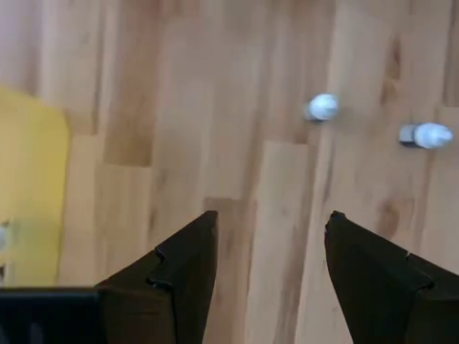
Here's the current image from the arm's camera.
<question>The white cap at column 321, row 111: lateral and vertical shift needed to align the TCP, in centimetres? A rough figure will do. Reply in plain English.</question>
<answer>The gripper is lined up with the white cap at column 321, row 111 once it moves 4 cm to the right and 2 cm up.</answer>
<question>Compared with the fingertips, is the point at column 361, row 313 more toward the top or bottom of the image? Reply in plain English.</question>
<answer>The point at column 361, row 313 is nearer the bottom of the image than the fingertips.</answer>
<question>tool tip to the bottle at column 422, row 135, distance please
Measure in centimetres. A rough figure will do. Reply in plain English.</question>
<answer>From the fingertips, the distance to the bottle at column 422, row 135 comes to 16 cm.</answer>
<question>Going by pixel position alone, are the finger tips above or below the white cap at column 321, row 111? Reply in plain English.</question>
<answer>The finger tips appear below the white cap at column 321, row 111 in the frame.</answer>
